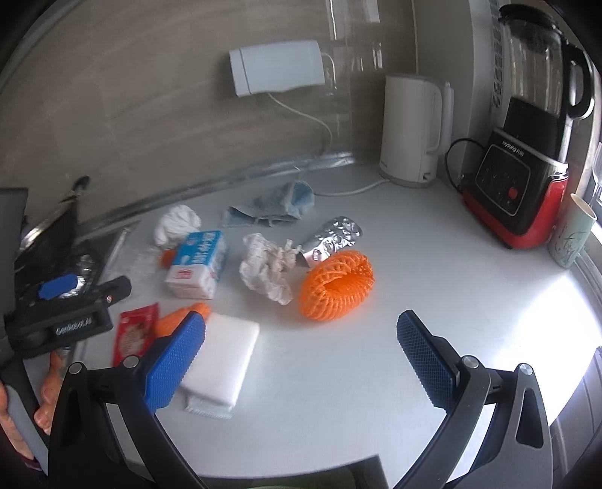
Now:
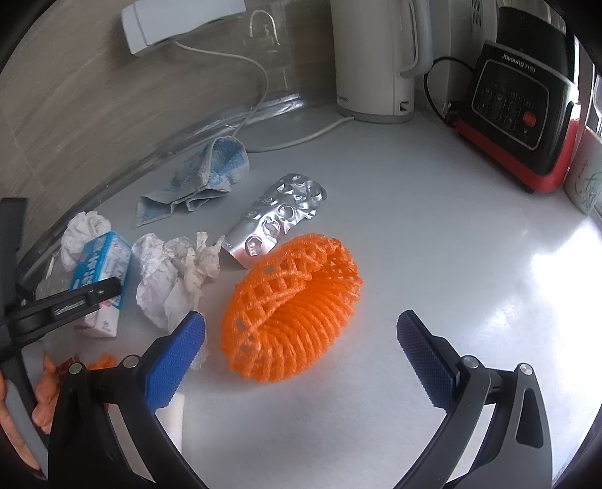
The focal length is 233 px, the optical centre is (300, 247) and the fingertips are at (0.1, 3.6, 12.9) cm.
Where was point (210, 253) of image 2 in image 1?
[293, 253]
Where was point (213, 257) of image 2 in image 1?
[294, 255]
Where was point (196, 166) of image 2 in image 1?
[279, 197]
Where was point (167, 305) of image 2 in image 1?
[261, 277]
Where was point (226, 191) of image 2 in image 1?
[298, 218]
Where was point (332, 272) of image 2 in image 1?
[360, 274]
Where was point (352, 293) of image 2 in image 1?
[369, 285]
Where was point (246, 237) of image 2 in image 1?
[313, 249]
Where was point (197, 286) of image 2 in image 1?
[279, 270]
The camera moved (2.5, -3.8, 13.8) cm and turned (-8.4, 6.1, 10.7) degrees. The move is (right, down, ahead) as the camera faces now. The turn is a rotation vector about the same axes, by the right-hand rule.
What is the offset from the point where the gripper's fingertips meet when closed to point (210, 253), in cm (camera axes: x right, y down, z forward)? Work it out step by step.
In image 1: (293, 253)
Lens distortion: too large to triangulate
Depth: about 17.4 cm
Right of the camera: about -7.0 cm
Down from the camera: about 0.5 cm
From the fingertips = (right, down, depth) - fingertips = (-7.0, 0.5, 17.4) - (0.1, 3.6, 12.9) = (-7.1, -3.1, 4.5) cm
Between the fingers? no
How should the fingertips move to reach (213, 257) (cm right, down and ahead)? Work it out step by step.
In image 1: (294, 255)
Lens distortion: too large to triangulate
Depth: about 17.7 cm
Right of the camera: about -6.9 cm
Down from the camera: about 0.8 cm
From the fingertips = (right, down, depth) - fingertips = (-6.9, 0.8, 17.7) - (0.1, 3.6, 12.9) = (-7.0, -2.8, 4.8) cm
Between the fingers? no
